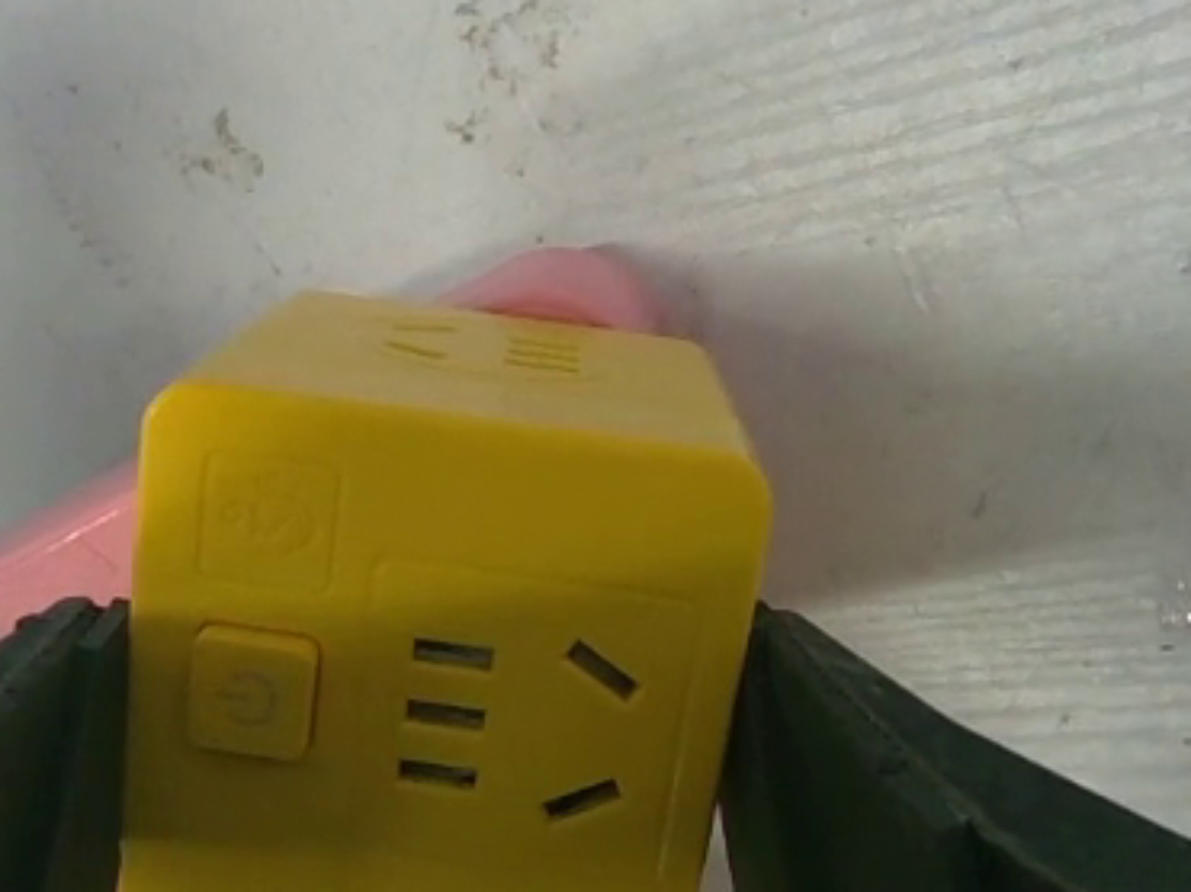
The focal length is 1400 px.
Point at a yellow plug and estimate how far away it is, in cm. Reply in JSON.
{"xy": [451, 543], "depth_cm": 12.8}
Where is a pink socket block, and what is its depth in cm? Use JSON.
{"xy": [52, 559], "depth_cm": 21.0}
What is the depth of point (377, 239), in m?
0.243
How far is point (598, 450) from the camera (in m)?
0.125
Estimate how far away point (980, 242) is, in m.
0.181
